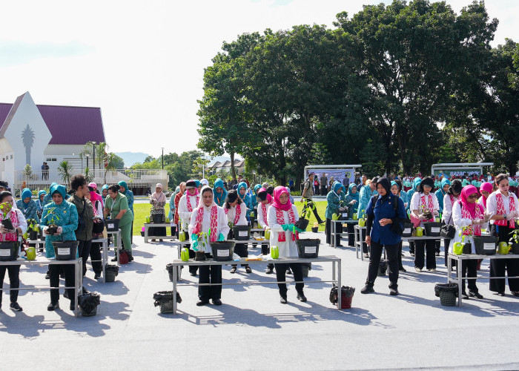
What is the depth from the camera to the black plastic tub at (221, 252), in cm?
758.6
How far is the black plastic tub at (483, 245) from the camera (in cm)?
784.0
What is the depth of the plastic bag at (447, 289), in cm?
792.2
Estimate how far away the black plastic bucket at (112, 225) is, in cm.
1187.5
